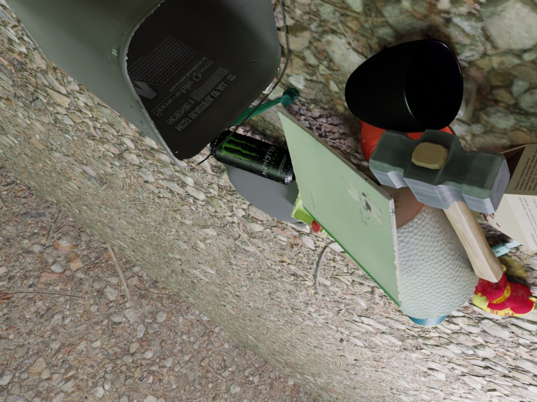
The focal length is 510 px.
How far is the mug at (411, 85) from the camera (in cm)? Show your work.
Opposite edges: (345, 86), (463, 85)
Actual size parallel to the image plane ≈ 11.9 cm
Size in pixels = √((463 - 345)² + (86 - 85)²) = 118 px
Distance = focal length × actual size / size in pixels = 510 × 11.9 / 118 = 51.4 cm
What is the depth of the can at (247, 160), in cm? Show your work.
Opposite edges: (210, 144), (293, 171)
Actual size parallel to the image plane ≈ 13.6 cm
Size in pixels = √((293 - 210)² + (171 - 144)²) = 87 px
Distance = focal length × actual size / size in pixels = 510 × 13.6 / 87 = 79.7 cm
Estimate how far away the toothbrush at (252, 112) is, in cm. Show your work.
Opposite edges: (229, 126), (299, 92)
Actual size parallel to the image plane ≈ 11.0 cm
Size in pixels = √((299 - 229)² + (126 - 92)²) = 78 px
Distance = focal length × actual size / size in pixels = 510 × 11.0 / 78 = 71.9 cm
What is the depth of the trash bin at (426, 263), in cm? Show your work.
Opposite edges: (409, 190), (423, 321)
Actual size parallel to the image plane ≈ 18.3 cm
Size in pixels = √((423 - 409)² + (321 - 190)²) = 132 px
Distance = focal length × actual size / size in pixels = 510 × 18.3 / 132 = 70.7 cm
